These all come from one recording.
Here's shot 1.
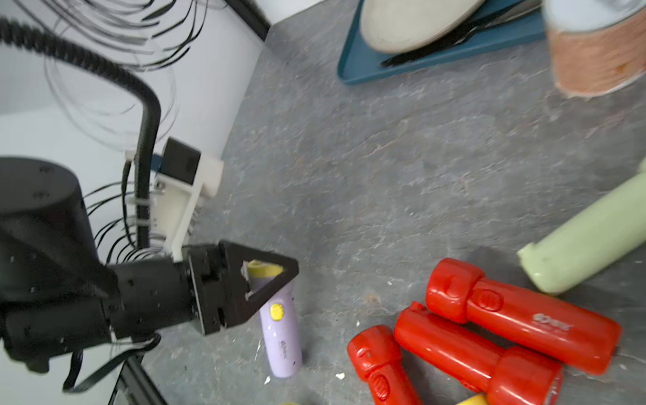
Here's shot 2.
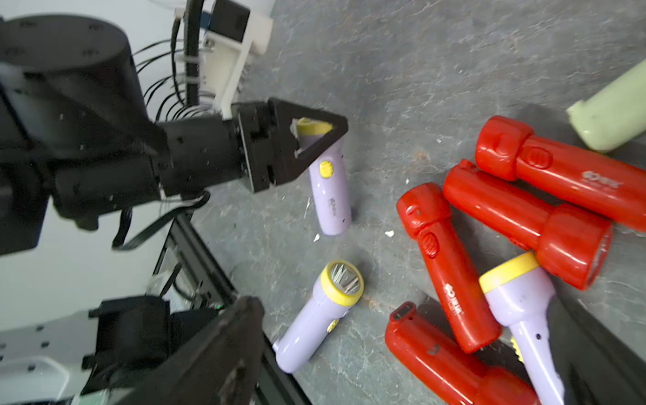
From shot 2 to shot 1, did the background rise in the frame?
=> no
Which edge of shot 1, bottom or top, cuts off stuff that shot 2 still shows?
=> bottom
